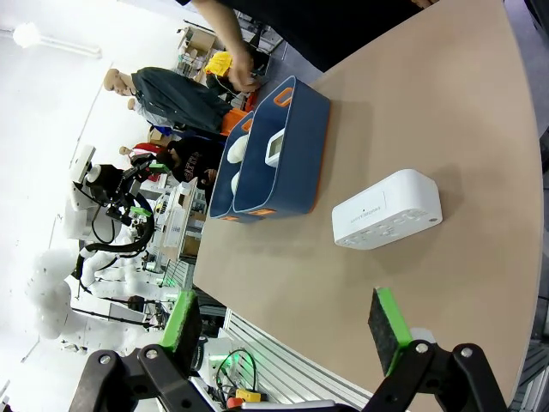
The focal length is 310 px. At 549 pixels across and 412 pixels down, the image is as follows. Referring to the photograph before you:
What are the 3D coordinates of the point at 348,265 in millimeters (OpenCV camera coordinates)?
(111, 81, 457)

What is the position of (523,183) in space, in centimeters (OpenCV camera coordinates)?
(25.4, -2.9, 24.5)

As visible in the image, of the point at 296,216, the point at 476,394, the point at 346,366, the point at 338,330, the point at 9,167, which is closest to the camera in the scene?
the point at 476,394

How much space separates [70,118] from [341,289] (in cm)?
567.4

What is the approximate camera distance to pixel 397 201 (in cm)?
31.0

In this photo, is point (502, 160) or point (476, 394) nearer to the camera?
point (476, 394)

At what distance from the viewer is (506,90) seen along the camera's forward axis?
27.3cm

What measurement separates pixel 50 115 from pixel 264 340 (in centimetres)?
547.1

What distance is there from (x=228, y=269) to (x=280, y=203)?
0.427m

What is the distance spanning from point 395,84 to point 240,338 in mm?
1009

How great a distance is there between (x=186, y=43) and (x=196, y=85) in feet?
10.205

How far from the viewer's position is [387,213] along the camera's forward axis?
31.9 centimetres

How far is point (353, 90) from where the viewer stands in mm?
562

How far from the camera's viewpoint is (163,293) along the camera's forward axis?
98.45 inches

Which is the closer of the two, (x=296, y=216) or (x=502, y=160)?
(x=502, y=160)

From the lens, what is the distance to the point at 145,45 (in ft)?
15.058

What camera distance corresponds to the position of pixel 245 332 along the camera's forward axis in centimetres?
109.4

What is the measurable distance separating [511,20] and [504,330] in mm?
381

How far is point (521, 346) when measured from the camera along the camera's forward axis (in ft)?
0.669

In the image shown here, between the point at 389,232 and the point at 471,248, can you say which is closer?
the point at 471,248

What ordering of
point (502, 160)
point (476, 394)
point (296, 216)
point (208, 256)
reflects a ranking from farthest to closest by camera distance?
point (208, 256) > point (296, 216) > point (502, 160) > point (476, 394)

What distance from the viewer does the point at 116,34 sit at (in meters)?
4.231

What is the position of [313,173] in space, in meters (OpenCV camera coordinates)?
(0.074, -0.073, 0.591)
